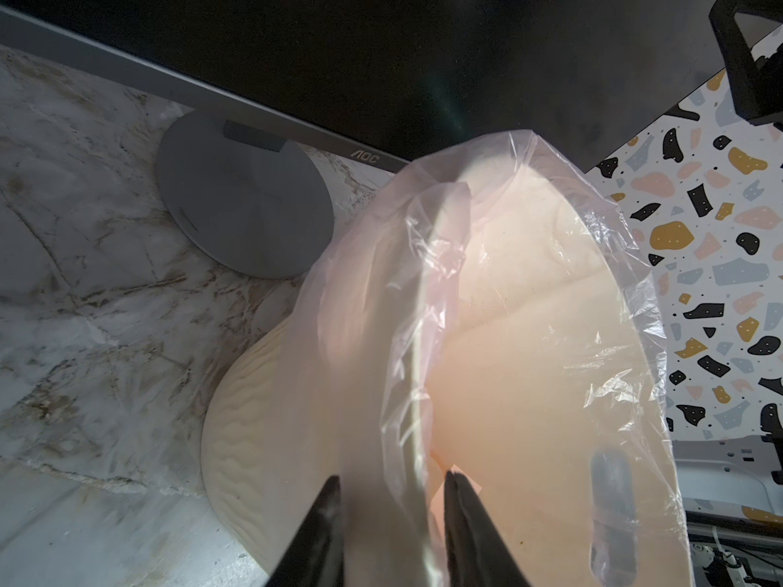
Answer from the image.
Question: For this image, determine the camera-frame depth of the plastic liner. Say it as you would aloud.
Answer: Twenty-seven centimetres

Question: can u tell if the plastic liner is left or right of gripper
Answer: Right

